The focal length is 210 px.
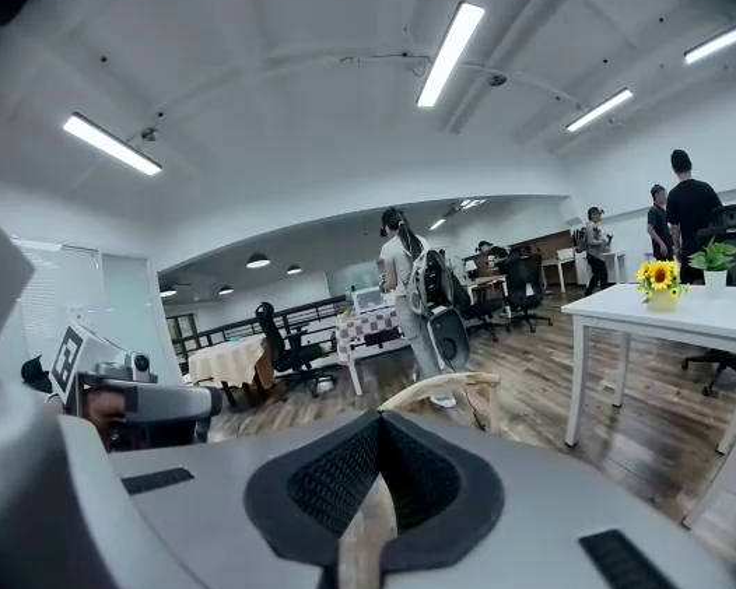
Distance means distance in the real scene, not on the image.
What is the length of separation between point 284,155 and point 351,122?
3.907ft

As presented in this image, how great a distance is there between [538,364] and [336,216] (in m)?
3.250

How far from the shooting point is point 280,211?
313.8 centimetres

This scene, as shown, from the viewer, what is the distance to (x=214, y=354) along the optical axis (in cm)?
202.5

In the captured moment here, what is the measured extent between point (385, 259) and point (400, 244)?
0.169 metres

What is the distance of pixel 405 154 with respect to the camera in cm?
324.7

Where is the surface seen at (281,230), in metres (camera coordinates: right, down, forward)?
(-1.355, -1.022, 3.192)

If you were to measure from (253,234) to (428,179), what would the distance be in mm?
2971

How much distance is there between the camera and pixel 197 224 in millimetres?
3050

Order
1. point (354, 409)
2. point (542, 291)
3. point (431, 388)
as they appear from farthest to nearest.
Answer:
point (542, 291), point (354, 409), point (431, 388)

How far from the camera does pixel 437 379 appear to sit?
0.645 metres

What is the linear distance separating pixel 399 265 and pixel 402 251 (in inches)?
4.31

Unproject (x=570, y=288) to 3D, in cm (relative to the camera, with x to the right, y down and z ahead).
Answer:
(496.1, -23.3, 397.0)

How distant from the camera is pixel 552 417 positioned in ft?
3.096

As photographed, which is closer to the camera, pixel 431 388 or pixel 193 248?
pixel 431 388

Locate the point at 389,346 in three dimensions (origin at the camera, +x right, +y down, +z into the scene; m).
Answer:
(0.350, 0.842, 3.353)

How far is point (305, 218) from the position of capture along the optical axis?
3.151 m

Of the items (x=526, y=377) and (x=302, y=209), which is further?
(x=302, y=209)

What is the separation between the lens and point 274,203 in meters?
3.133

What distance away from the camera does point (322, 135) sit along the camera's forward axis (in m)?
3.020

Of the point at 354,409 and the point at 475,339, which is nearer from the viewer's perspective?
the point at 354,409

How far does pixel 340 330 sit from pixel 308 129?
314.0 cm

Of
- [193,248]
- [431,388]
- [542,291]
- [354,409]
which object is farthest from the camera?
[193,248]
